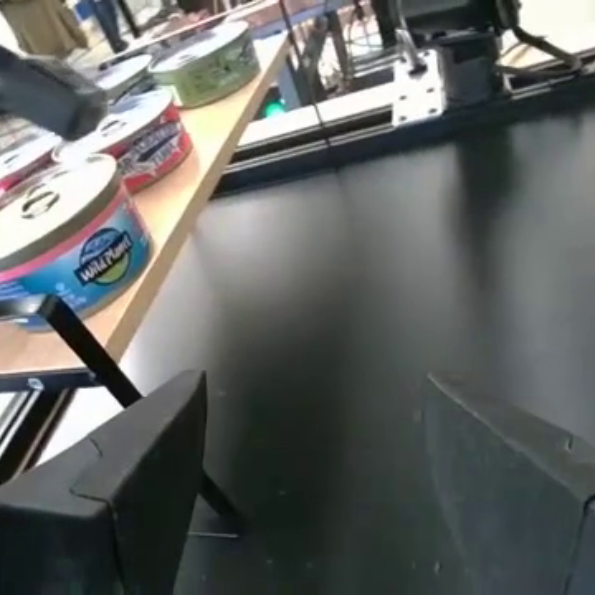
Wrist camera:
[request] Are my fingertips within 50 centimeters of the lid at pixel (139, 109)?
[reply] yes
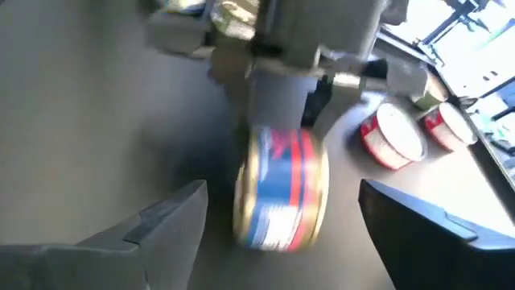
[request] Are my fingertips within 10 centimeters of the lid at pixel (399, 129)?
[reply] no
